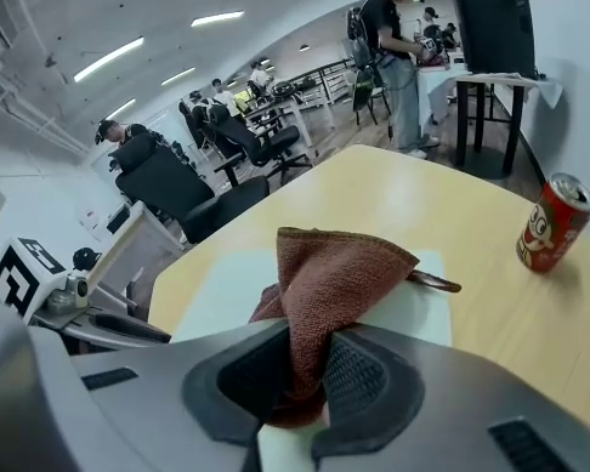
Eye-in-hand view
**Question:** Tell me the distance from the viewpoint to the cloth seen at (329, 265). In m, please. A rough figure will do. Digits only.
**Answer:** 0.10

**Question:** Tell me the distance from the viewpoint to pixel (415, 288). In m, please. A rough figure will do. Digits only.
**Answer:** 0.11

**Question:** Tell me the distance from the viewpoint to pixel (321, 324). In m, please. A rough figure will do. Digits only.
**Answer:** 0.08

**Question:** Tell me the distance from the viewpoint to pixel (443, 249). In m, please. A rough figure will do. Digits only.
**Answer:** 0.17

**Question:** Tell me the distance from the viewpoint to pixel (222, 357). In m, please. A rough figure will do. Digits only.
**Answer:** 0.06

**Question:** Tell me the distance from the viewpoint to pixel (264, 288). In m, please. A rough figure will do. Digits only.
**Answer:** 0.16

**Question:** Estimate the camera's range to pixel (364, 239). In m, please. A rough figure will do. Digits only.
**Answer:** 0.10

